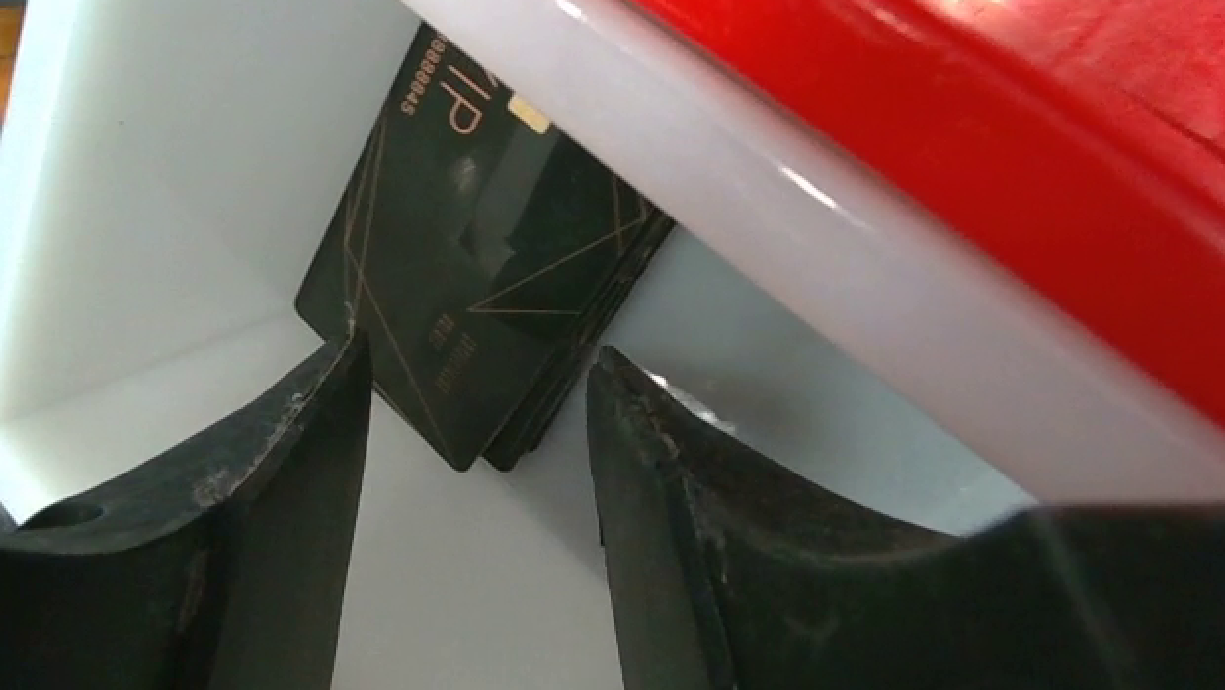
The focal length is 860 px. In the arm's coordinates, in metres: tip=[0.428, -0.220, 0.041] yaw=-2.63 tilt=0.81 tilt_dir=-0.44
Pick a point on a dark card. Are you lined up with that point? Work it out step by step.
Dark card: pixel (487, 230)
Where the gripper would land if it went straight down: (512, 338)
Offset right in the image ≈ -0.005 m
Offset up in the image ≈ 0.020 m
Image right, in the arm's axes = (cos(yaw), sin(yaw)) = (cos(-2.63), sin(-2.63)) = (-0.872, -0.490)
Image up, in the arm's axes = (-sin(yaw), cos(yaw)) = (0.490, -0.872)
Move = offset right · image right + offset up · image up = -0.005 · (-0.872, -0.490) + 0.020 · (0.490, -0.872) = (0.014, -0.015) m
New position = tip + move = (0.428, -0.220) + (0.014, -0.015) = (0.442, -0.235) m
Distance to move = √(0.014² + (-0.015)²) = 0.021 m
Lined up (within 0.02 m)? 0.021 ≥ 0.02, so no
